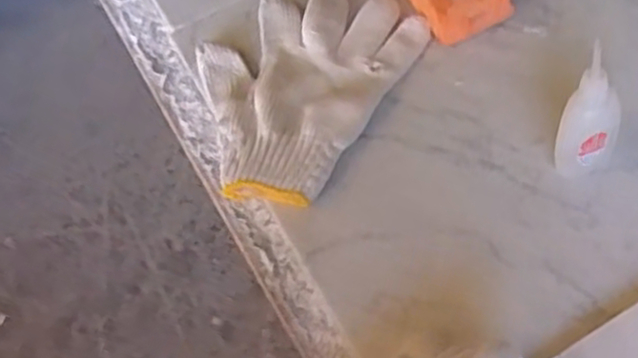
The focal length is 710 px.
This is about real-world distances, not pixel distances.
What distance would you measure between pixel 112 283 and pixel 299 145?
1104mm

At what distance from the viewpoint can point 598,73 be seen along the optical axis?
386mm

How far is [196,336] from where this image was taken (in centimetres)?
141.5

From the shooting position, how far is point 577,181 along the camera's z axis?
438mm

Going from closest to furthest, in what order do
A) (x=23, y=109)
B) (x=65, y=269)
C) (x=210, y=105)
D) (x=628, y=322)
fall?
(x=628, y=322) → (x=210, y=105) → (x=65, y=269) → (x=23, y=109)

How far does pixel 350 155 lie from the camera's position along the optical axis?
489 millimetres

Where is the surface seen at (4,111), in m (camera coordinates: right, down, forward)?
(-0.725, -0.148, 1.868)

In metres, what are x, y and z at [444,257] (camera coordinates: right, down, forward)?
(0.078, 0.048, 0.432)

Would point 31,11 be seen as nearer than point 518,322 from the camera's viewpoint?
No

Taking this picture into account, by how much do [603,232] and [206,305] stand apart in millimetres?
1114

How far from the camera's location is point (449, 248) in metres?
0.43

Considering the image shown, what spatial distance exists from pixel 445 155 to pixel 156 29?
28.4cm

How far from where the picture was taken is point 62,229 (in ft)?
5.22

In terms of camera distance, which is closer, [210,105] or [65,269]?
[210,105]

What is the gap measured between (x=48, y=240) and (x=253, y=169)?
1.14 m

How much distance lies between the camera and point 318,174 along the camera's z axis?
0.48 meters

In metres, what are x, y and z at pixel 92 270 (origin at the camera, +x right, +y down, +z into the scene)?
(-0.450, 0.193, 1.544)

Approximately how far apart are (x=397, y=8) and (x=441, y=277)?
0.23 m

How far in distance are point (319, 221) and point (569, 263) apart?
16.3 centimetres

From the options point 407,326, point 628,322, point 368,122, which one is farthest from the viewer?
point 368,122

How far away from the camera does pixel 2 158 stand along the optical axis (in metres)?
1.83

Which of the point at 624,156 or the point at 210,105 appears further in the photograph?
the point at 210,105

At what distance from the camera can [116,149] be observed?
5.373ft
